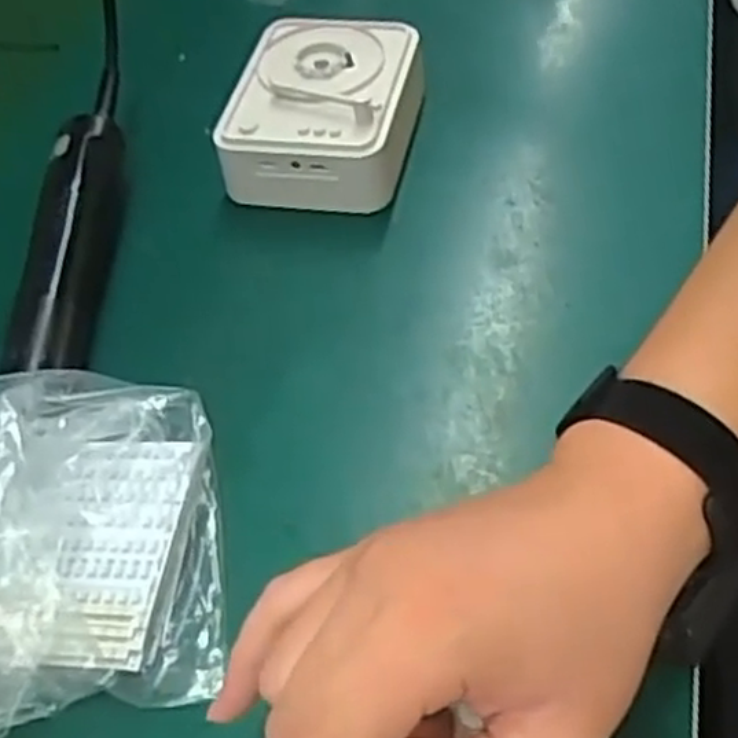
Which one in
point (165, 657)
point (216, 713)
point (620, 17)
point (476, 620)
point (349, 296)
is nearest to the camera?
point (476, 620)

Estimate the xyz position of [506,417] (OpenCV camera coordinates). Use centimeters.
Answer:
(6.4, 2.2, 45.7)

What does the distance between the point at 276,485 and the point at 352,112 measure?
0.215m

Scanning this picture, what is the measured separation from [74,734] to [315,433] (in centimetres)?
15.8

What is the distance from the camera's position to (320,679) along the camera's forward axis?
272 millimetres

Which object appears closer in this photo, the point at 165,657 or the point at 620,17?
the point at 165,657

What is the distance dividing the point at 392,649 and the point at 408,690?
0.038 ft

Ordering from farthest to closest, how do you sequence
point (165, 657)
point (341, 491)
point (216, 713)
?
1. point (341, 491)
2. point (165, 657)
3. point (216, 713)

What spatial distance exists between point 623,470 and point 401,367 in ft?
0.578

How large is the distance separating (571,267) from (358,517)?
0.589ft

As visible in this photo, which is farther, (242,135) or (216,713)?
(242,135)

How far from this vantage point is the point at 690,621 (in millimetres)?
347

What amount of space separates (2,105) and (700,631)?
623mm

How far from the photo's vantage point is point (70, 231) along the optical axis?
51.1 cm

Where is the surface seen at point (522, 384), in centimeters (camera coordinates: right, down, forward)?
(7.4, 0.7, 46.7)

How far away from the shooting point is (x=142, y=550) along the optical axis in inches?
16.45

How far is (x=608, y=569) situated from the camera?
0.301 meters

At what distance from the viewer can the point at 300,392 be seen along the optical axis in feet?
1.586

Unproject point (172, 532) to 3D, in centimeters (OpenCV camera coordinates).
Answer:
(-8.2, 6.9, 42.4)

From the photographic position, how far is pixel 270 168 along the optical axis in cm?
54.1

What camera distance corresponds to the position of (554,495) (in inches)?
12.70

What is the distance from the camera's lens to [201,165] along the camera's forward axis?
2.026ft

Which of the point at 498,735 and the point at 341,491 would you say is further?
the point at 341,491
